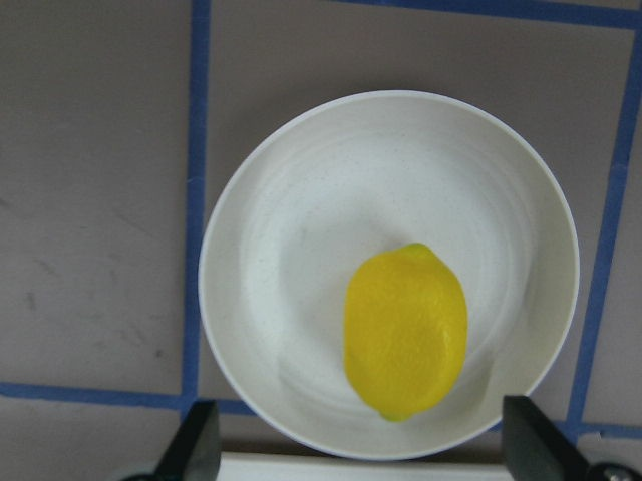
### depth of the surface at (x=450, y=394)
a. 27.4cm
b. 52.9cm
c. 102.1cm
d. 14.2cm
a.

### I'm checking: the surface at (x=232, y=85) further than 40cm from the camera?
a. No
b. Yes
a.

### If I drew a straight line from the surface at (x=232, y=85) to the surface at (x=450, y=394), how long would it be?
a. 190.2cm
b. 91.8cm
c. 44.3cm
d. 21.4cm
d.

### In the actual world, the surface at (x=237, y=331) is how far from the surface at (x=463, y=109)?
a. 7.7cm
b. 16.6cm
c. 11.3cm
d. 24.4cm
b.

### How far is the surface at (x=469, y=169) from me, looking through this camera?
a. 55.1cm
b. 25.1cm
b.

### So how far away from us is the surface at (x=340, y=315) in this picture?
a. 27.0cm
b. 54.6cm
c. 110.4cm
a.

